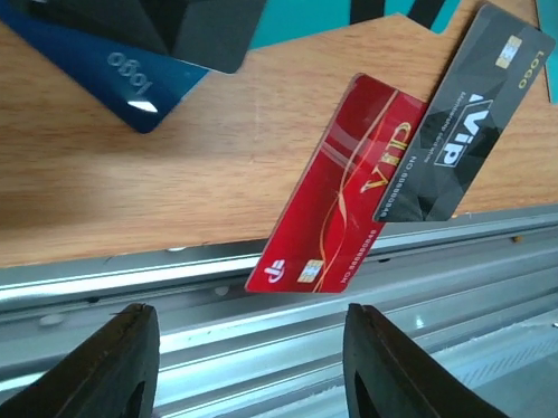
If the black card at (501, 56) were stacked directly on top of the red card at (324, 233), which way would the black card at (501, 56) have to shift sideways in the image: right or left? left
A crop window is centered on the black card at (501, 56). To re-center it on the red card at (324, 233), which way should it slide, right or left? left
